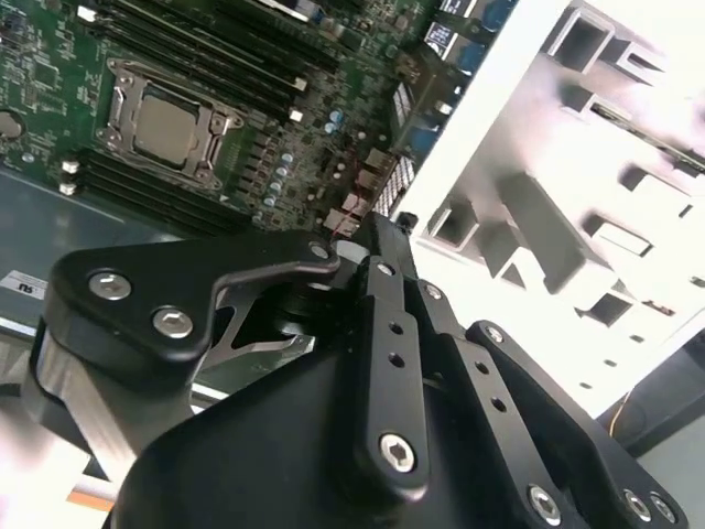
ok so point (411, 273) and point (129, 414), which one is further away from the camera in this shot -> Point (411, 273)
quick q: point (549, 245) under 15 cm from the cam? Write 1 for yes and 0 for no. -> 0
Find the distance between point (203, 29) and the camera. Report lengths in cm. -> Roughly 29.6 cm
